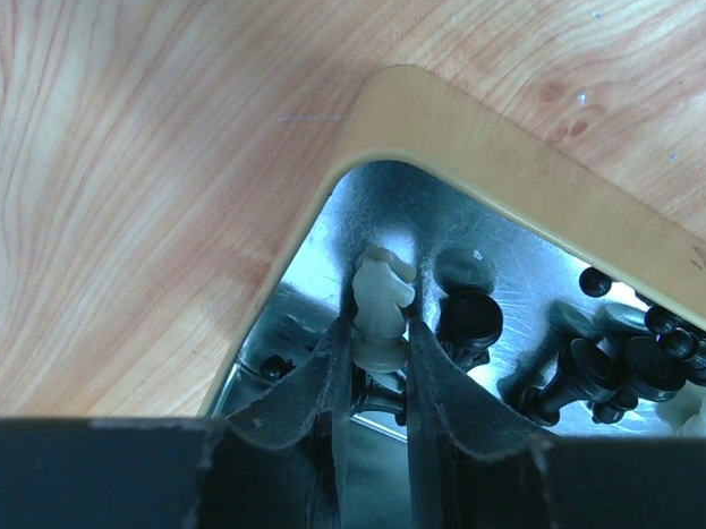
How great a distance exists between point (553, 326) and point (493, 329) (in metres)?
0.025

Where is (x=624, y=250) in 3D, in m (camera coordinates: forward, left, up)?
(0.084, -0.048, 0.002)

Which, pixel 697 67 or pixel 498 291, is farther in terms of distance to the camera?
pixel 498 291

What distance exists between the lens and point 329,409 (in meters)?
0.082

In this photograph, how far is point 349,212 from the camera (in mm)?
131

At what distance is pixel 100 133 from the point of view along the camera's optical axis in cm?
13.1

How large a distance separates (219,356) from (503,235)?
0.106 m

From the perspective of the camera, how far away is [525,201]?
77mm

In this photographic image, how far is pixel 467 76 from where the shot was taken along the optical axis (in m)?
0.110

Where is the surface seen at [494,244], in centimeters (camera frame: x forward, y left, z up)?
(13.1, -3.9, 0.6)

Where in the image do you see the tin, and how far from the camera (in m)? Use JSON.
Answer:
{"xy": [532, 199], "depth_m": 0.079}

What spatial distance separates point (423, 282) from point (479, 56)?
63mm

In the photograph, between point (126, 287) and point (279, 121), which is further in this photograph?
point (126, 287)

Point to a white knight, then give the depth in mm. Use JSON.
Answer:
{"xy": [382, 292], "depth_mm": 136}

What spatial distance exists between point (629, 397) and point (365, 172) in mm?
106

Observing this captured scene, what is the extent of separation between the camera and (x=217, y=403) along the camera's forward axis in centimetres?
14.6

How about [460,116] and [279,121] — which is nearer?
[460,116]

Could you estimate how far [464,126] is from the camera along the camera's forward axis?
0.091 meters

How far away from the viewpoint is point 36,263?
0.160 m
